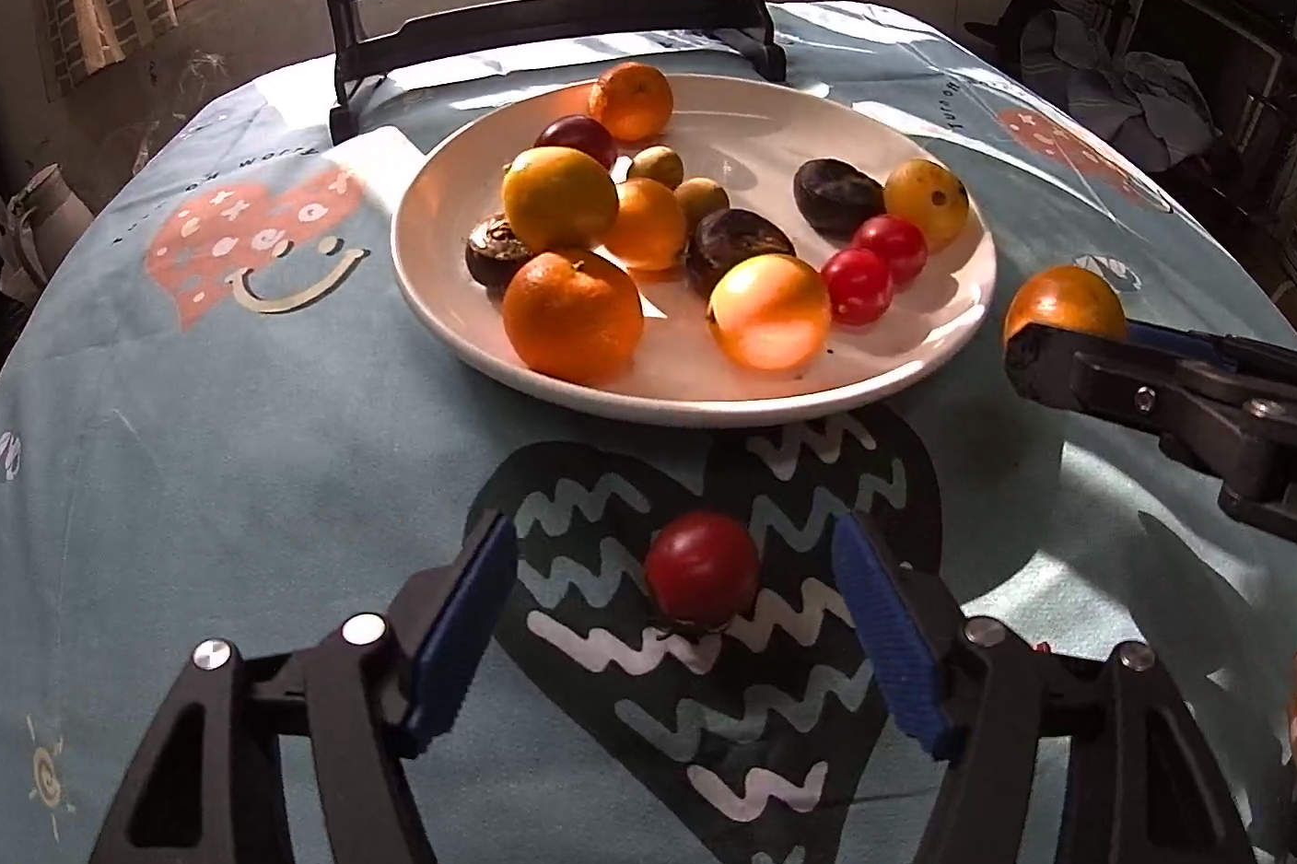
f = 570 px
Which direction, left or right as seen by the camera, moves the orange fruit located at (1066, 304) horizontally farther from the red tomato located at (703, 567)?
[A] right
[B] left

A

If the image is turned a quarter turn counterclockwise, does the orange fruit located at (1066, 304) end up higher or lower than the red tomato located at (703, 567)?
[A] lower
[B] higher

B

